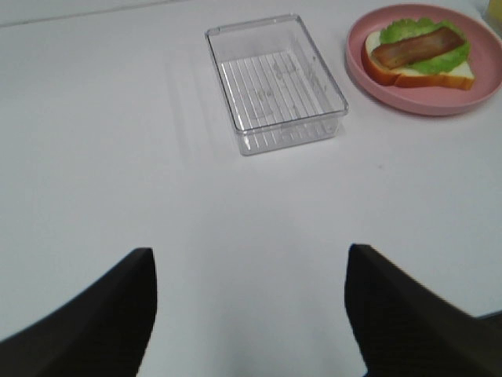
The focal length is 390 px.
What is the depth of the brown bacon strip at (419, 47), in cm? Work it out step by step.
True size ≈ 12.2 cm
Opposite edges: (377, 60), (459, 35)
Size in pixels = √((459 - 377)² + (60 - 35)²) = 86 px
Distance from the camera = focal length × true size / size in pixels = 390 × 12.2 / 86 = 55.3 cm
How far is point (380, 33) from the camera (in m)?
0.555
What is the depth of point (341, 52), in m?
0.569
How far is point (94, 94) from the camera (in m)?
0.524
